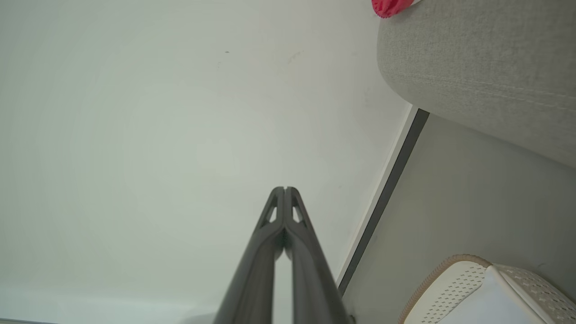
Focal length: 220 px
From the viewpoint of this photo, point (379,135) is 67.4 cm away.
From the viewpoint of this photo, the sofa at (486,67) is 16.7 cm away.
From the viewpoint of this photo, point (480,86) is 18.0 cm away.
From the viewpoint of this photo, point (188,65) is 54.2 cm away.
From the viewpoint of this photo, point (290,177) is 71.6 cm away.
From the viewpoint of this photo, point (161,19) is 49.1 cm away.
